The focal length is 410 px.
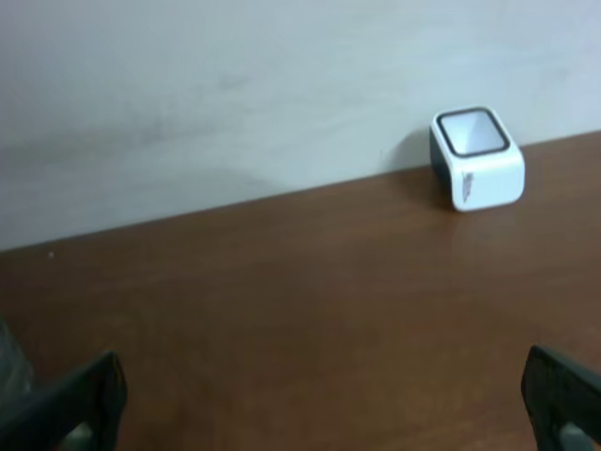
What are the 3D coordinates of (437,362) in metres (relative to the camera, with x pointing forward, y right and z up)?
(0.331, 0.115, -0.114)

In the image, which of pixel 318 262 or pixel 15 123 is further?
pixel 15 123

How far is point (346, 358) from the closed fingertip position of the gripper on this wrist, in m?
0.273

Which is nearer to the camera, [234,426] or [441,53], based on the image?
[234,426]

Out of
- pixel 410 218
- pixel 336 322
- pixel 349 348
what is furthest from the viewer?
pixel 410 218

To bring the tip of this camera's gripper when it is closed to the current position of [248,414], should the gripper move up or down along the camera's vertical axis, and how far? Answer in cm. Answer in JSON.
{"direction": "down", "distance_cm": 11.8}

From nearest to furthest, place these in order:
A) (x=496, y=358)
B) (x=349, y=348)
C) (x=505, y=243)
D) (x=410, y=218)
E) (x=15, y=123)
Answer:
(x=496, y=358), (x=349, y=348), (x=505, y=243), (x=410, y=218), (x=15, y=123)

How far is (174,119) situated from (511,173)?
0.437 metres

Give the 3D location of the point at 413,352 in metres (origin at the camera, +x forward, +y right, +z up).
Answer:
(0.344, 0.098, -0.110)

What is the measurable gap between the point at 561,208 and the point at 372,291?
0.256m

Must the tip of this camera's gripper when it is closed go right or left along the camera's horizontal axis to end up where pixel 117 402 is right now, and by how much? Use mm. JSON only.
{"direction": "left", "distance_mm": 47}

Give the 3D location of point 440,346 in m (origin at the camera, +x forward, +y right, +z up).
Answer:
(0.343, 0.121, -0.105)

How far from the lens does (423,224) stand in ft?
1.605

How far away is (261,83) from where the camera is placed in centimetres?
53.8

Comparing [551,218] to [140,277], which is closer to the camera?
[551,218]

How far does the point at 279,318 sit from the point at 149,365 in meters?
0.130

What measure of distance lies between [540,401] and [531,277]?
0.347 metres

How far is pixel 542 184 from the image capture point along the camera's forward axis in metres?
0.509

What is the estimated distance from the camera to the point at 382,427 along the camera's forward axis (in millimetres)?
296

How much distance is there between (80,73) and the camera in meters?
0.524

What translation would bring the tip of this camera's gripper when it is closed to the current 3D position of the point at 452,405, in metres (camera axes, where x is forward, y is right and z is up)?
(0.203, 0.110, -0.102)

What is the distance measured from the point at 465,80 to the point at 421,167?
5.27 inches

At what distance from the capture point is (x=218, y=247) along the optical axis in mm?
534

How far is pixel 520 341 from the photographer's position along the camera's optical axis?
1.080 ft

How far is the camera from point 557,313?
0.343 metres

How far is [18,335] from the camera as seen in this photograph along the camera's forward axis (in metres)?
0.470

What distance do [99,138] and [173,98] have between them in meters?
0.119
